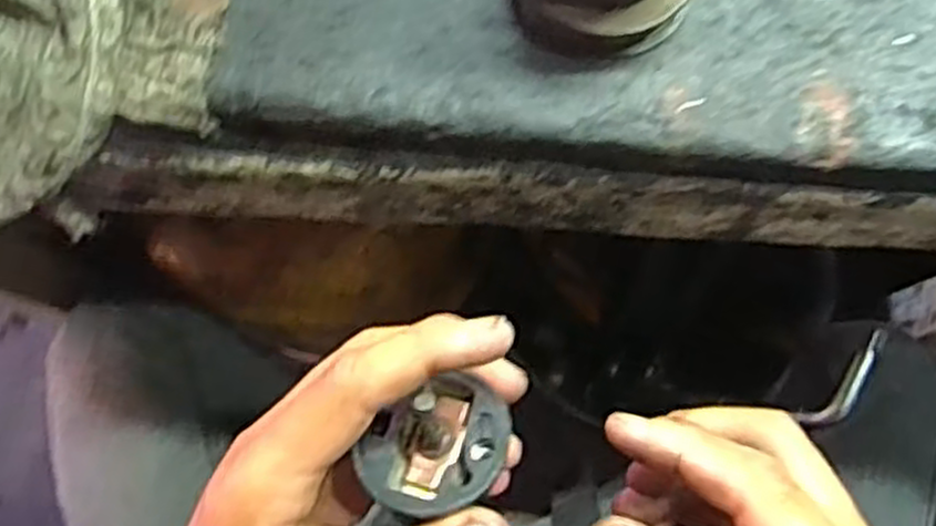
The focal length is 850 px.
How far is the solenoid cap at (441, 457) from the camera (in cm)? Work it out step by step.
Opposite edges: (367, 497), (508, 405)
Real size ≈ 5.2 cm
Size in the image = √((508 - 367)² + (497 - 405)²) = 168 px
Depth = focal length · real size / size in the image = 850 · 5.2 / 168 = 26.3 cm
